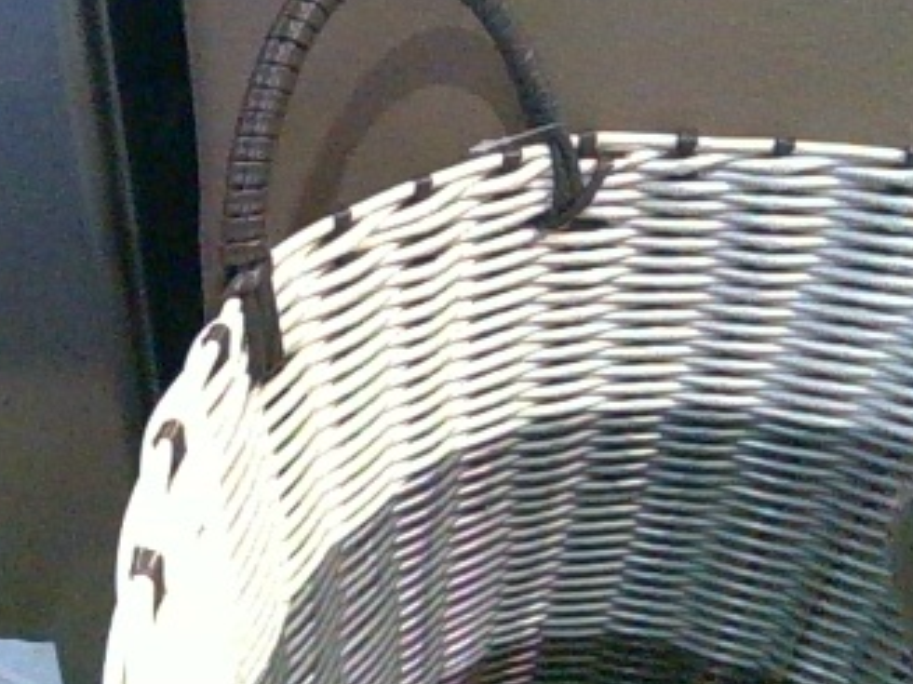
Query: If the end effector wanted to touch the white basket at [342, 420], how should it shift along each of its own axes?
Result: 0.1 cm right / 16.5 cm down / 22.3 cm forward
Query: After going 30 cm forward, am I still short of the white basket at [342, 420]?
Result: No
